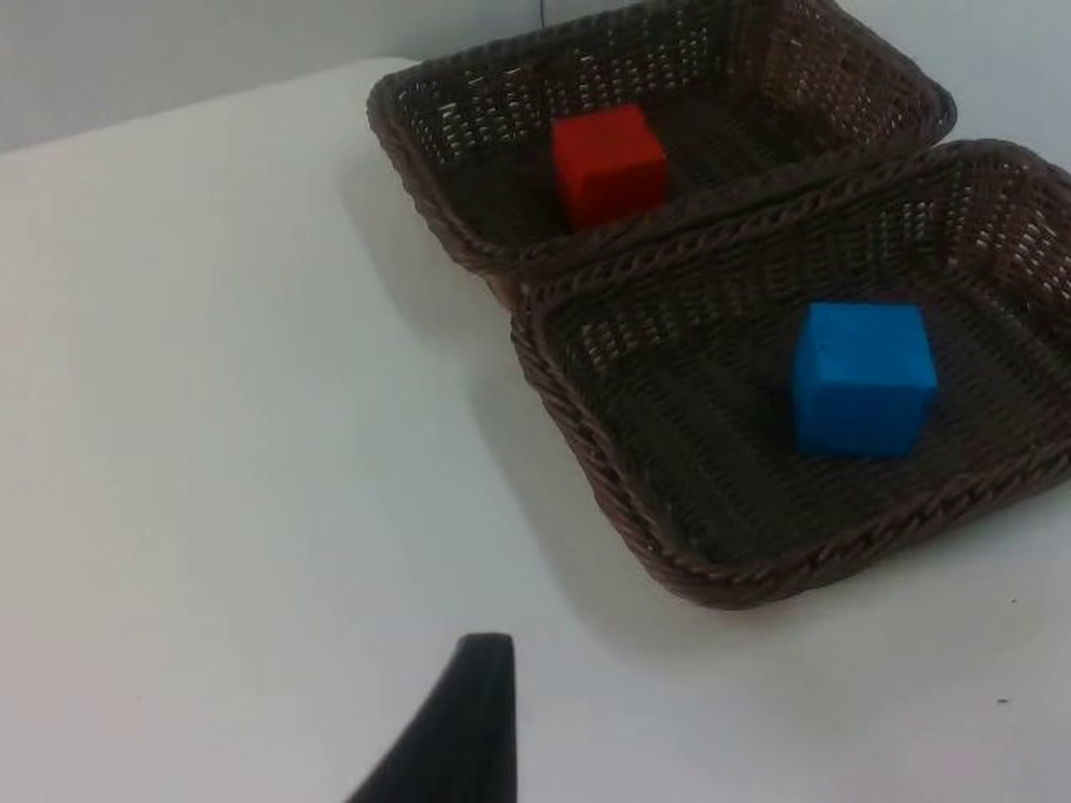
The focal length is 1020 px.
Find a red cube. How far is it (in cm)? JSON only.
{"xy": [608, 154], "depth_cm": 54.3}
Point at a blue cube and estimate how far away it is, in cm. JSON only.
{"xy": [864, 383], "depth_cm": 44.1}
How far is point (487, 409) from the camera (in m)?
0.52
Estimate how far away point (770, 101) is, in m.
0.66
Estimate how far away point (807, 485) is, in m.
0.47
